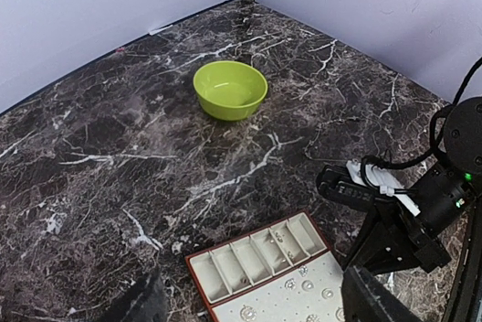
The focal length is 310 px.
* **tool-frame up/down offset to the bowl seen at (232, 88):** 2.9 in down
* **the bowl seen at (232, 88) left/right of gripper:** Left
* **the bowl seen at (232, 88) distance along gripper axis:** 17.2 in
